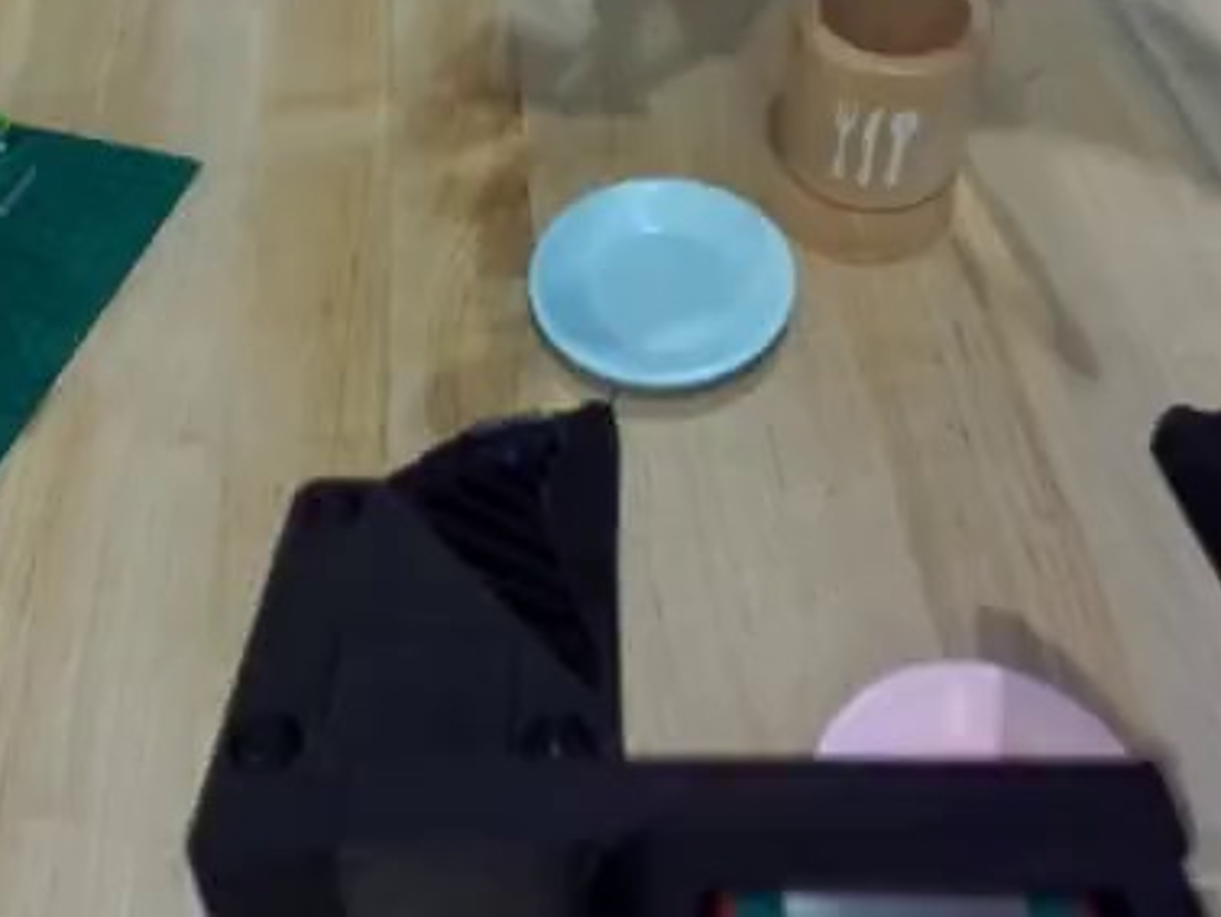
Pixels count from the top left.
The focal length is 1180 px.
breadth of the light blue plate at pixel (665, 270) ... 3 inches
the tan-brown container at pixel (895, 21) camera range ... 15 inches
